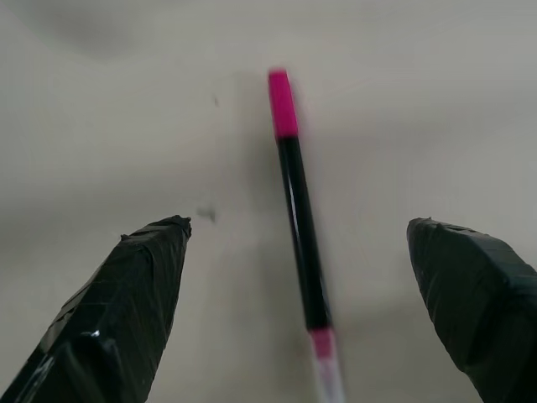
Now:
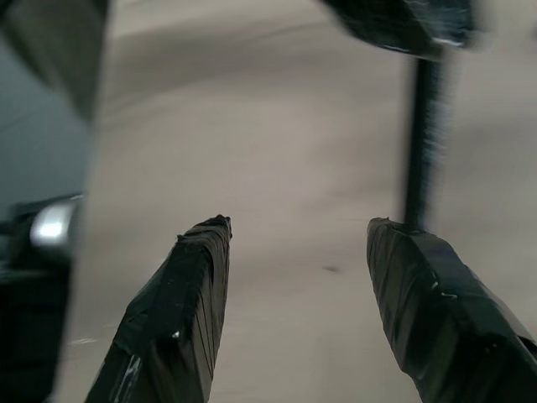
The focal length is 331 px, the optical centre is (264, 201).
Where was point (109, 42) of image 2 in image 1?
out of view
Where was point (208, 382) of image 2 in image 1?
on the gripper
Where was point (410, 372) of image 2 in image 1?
on the gripper
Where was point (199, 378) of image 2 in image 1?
on the gripper
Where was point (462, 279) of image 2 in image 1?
on the gripper
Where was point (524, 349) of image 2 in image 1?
on the gripper
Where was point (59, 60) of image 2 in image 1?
out of view
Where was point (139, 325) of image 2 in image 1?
on the gripper
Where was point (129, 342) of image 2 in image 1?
on the gripper
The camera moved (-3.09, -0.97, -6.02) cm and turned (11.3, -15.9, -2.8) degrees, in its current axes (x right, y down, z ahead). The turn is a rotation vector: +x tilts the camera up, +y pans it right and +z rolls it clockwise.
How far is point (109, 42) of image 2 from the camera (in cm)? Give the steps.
Same point in image 1: out of view, so can't triangulate
Estimated depth ~ 32.7 cm
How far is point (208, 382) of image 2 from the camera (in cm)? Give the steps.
Same point in image 1: it moves with the camera, so can't triangulate
Estimated depth ~ 7.3 cm
